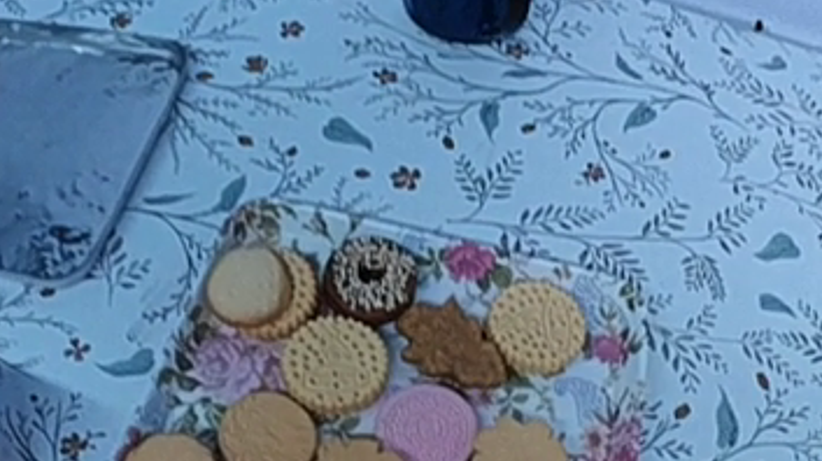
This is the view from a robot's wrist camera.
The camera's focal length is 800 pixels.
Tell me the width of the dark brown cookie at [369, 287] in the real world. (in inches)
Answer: 1.7 inches
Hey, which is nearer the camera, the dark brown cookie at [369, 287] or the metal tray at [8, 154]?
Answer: the dark brown cookie
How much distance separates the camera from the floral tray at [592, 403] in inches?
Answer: 13.2 inches
